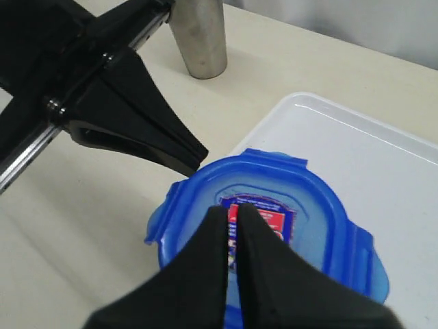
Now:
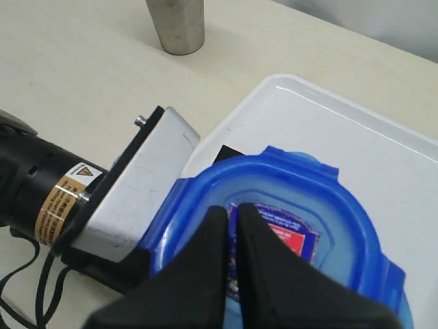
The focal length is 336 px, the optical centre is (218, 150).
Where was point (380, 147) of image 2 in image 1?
[396, 159]
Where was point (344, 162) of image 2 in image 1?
[361, 174]
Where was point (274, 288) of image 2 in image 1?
on the gripper
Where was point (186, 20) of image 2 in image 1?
[209, 48]
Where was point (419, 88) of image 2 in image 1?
[436, 101]
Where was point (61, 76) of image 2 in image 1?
hidden
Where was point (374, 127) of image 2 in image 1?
[390, 140]
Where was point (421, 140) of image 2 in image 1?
[437, 152]
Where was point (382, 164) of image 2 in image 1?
[399, 176]
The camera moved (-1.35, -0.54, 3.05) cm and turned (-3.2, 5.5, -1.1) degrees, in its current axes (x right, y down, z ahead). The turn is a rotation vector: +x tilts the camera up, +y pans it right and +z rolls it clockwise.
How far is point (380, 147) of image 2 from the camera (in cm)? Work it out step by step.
Same point in image 1: (396, 159)
Lens distortion: small
With the camera's turn undone = (396, 159) rotated by (3.2, -5.5, 1.1) degrees = (357, 143)
Shift in x = 357 - 380 = -23 px
Pixels from centre = 357 - 218 = 139 px
Depth = (focal length · move right - pixels from centre · move ahead) / shift = (336 · (-1.35) - 139 · 3.05) / (-23) = (-453.6 - 423.95) / (-23) = -877.55 / (-23) = 38.2 cm
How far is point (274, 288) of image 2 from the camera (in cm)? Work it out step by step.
Same point in image 1: it moves with the camera, so can't triangulate
Estimated depth ≈ 6.5 cm
